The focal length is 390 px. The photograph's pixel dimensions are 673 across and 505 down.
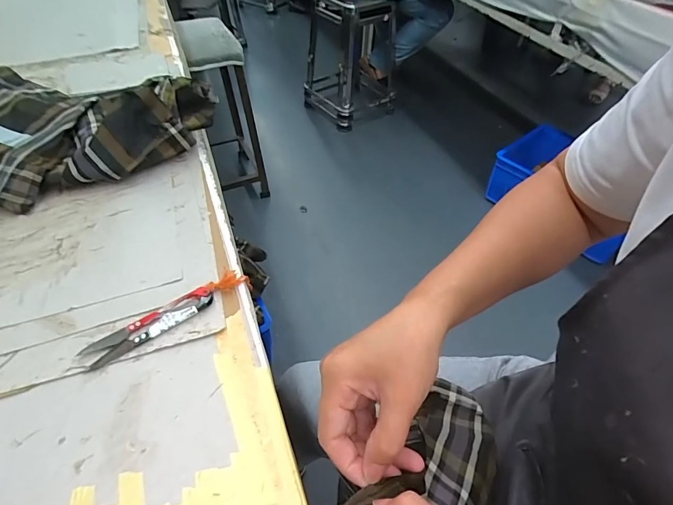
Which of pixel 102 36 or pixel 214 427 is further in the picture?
pixel 102 36

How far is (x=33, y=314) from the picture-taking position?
33.2 centimetres

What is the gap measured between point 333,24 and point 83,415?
1.691 m

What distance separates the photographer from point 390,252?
1608mm

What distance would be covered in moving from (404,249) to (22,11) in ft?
4.583

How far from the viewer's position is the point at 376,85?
1.895m

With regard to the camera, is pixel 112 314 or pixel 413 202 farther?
pixel 413 202

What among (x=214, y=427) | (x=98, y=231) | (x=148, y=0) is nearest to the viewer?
(x=214, y=427)

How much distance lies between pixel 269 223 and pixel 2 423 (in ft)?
3.991

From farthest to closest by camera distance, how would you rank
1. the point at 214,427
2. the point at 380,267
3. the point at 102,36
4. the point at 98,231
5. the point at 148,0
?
the point at 380,267 → the point at 102,36 → the point at 148,0 → the point at 98,231 → the point at 214,427

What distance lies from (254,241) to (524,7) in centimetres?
113.1

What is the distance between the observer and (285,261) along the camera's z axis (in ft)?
4.677

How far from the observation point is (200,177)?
0.447 meters

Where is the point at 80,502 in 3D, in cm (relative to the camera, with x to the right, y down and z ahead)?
(-15.8, 15.4, 24.3)

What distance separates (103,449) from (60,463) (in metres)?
0.027

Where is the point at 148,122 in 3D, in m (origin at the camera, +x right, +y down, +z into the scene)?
(-0.206, -0.143, 0.431)

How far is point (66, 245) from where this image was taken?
38.3 centimetres

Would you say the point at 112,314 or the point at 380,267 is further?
the point at 380,267

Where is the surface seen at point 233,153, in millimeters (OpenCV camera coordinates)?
(-417, -404, 1600)

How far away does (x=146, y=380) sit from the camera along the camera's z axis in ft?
0.968

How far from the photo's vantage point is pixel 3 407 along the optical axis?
0.282 meters

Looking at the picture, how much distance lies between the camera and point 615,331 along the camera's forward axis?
0.750 feet

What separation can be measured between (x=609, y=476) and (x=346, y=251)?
52.76 inches
